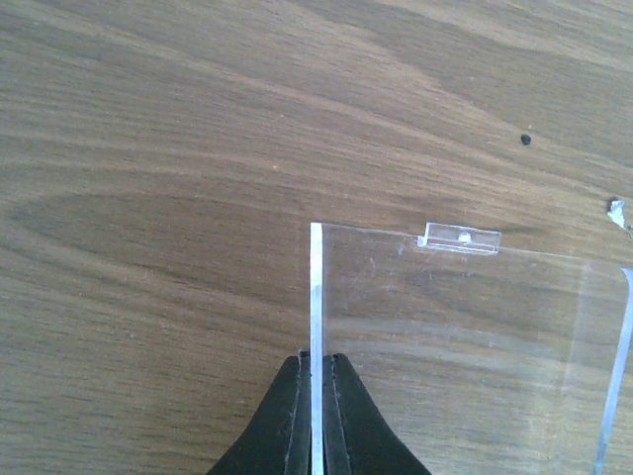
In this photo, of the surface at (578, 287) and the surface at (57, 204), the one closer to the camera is the surface at (57, 204).
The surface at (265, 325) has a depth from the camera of 98 mm.
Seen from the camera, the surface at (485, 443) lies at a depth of 107 mm.
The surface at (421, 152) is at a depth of 111 mm.
